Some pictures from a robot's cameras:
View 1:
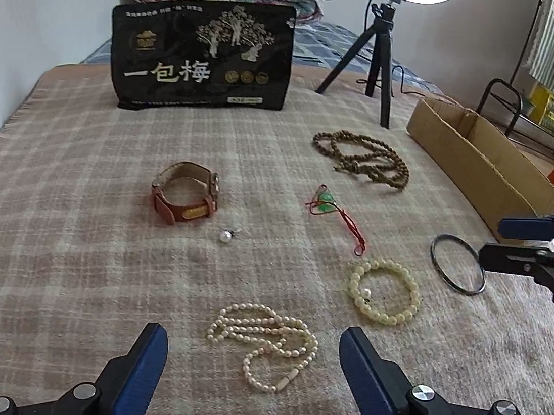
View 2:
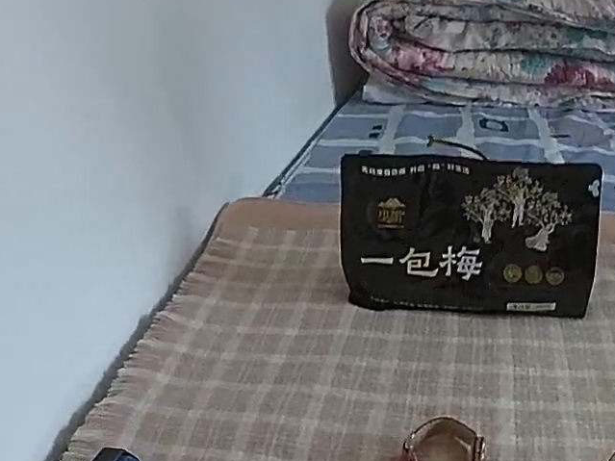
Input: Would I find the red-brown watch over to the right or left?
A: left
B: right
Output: B
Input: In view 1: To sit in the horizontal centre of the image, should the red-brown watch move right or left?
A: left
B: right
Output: B
